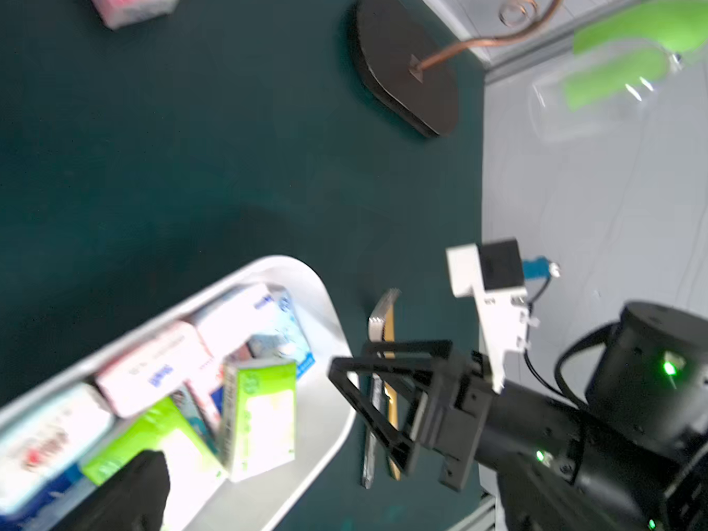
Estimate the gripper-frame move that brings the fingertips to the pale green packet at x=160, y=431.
4.0 inches left / 3.1 inches down / 3.2 inches forward
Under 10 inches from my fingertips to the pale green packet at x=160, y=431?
Yes
